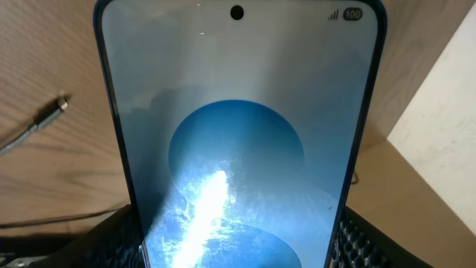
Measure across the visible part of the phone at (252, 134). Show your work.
Physical size ≈ 7.6 cm
Edges: (117, 134), (361, 134)
Size in pixels = 361 - 117 = 244 px
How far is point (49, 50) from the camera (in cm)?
16.1
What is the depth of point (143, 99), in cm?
7.1
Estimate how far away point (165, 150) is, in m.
0.077
